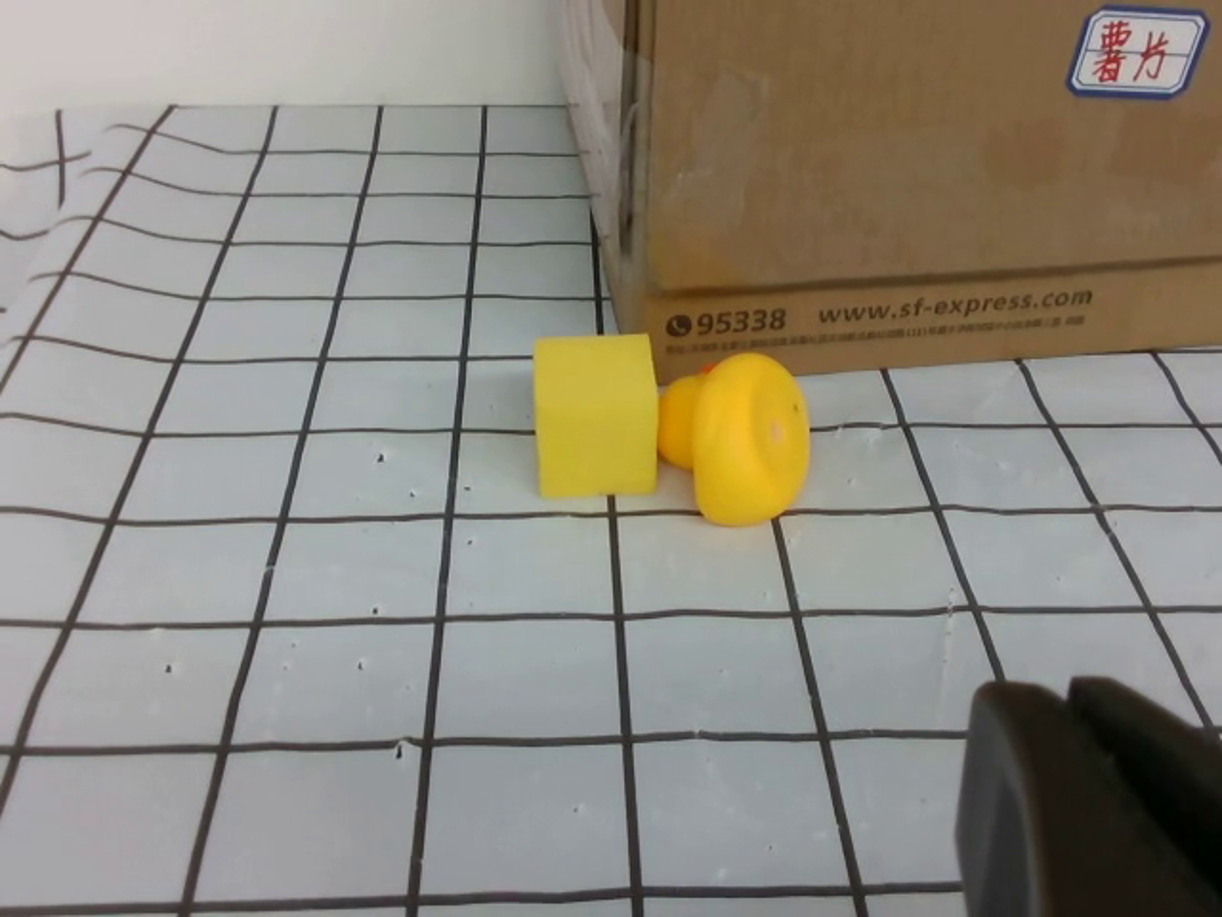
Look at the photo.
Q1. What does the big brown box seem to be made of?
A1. It seems to be made of cardboard.

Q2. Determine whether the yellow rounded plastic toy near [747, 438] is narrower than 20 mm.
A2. No.

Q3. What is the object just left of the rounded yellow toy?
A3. It is a yellow cube.

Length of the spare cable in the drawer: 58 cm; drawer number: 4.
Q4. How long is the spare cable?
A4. The spare cable is 58 cm long.

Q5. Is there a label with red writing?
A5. Yes, at the top right.

